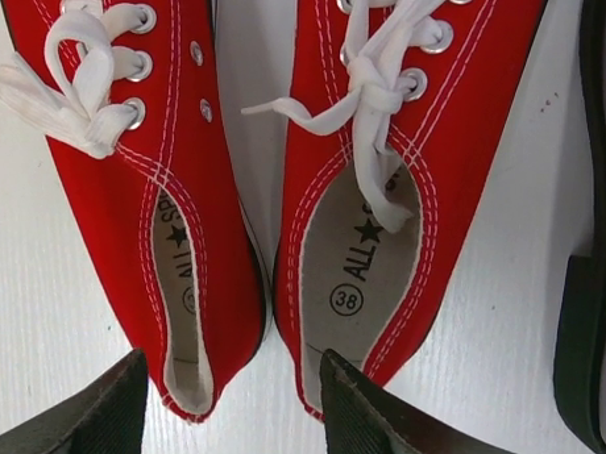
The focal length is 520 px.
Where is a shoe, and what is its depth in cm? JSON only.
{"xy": [413, 58], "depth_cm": 15.1}
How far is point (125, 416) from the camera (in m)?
0.120
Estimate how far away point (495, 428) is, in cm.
22.2
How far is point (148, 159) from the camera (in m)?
0.156
